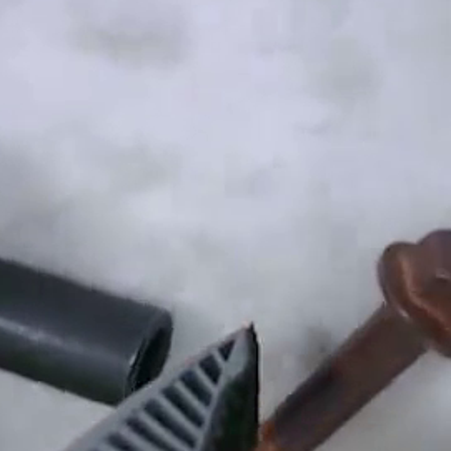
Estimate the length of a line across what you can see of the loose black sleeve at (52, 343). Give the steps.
True span ≈ 2.0 cm
Edges: (41, 382), (72, 280)
Apparent span = √((72 − 41)² + (382 − 280)²) = 107 px
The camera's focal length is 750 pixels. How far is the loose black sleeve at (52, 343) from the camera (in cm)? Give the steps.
Depth = focal length × true span ÷ apparent span = 750 × 2.0 ÷ 107 = 14.0 cm
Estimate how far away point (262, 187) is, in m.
0.139
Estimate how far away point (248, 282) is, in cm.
14.7
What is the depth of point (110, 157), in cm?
14.4
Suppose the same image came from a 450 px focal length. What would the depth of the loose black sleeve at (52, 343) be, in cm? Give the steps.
Depth = focal length × true span ÷ apparent span = 450 × 2.0 ÷ 107 = 8.4 cm
